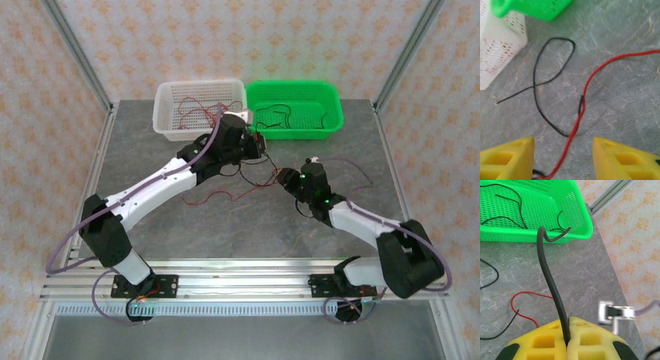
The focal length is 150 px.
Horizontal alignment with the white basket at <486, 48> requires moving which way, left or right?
left
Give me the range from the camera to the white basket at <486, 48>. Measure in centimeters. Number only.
29.5
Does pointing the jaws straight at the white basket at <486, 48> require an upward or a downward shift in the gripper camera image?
up
